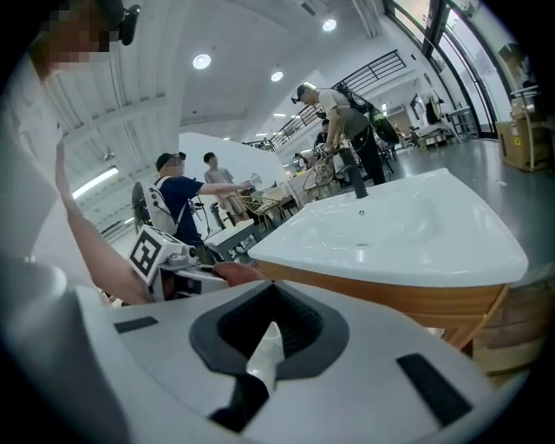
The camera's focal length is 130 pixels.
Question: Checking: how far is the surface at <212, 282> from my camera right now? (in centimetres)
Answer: The depth is 14.9 cm.

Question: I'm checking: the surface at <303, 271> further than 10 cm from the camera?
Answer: yes

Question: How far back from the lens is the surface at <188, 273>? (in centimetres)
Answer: About 14.4 cm from the camera.

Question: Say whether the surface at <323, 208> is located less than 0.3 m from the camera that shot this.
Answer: no

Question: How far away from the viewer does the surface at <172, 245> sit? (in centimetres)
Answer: About 15.6 cm.

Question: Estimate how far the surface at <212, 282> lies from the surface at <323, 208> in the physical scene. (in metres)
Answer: The distance is about 0.466 m.

